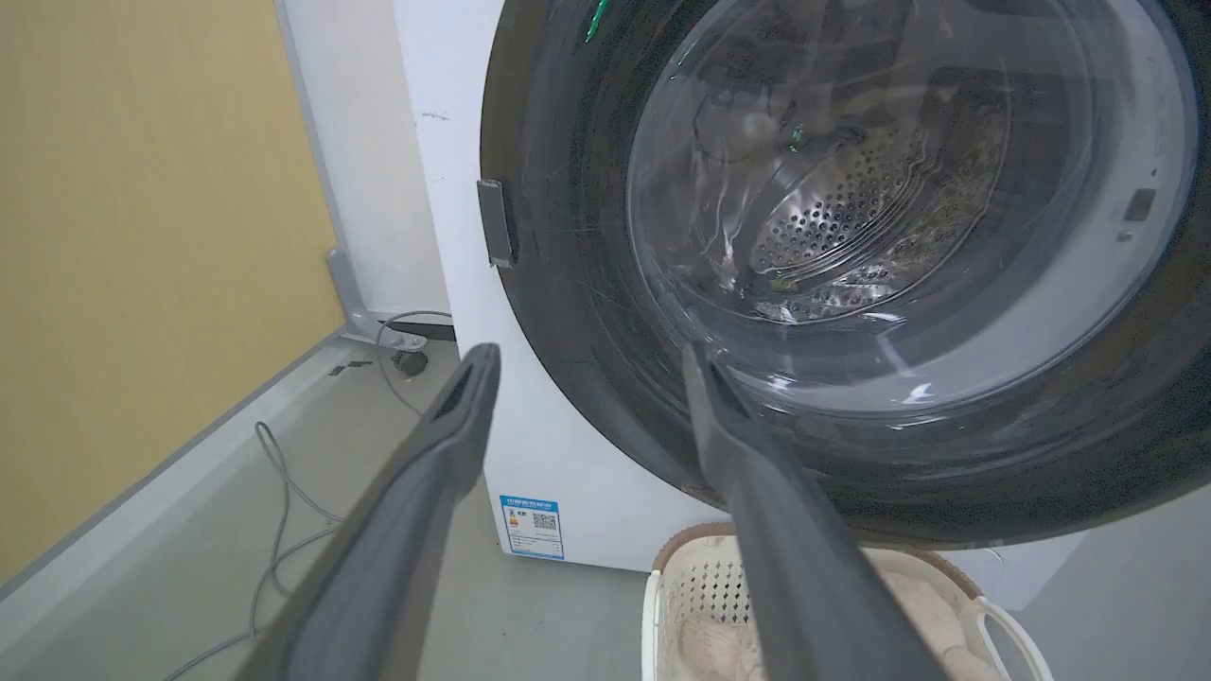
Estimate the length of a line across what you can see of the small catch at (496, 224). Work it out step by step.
Physical size: about 6.1 cm
Edges: (488, 180), (504, 267)
Size in the image = sqrt((504 - 488)^2 + (267 - 180)^2) = 88 px
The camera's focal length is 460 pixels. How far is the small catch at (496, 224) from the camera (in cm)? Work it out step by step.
Depth = focal length * physical size / size in the image = 460 * 6.1 / 88 = 31.9 cm
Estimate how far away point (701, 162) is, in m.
0.351
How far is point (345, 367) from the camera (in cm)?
105.4
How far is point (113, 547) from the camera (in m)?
0.627
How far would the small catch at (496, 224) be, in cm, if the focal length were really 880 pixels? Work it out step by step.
Depth = focal length * physical size / size in the image = 880 * 6.1 / 88 = 61.0 cm
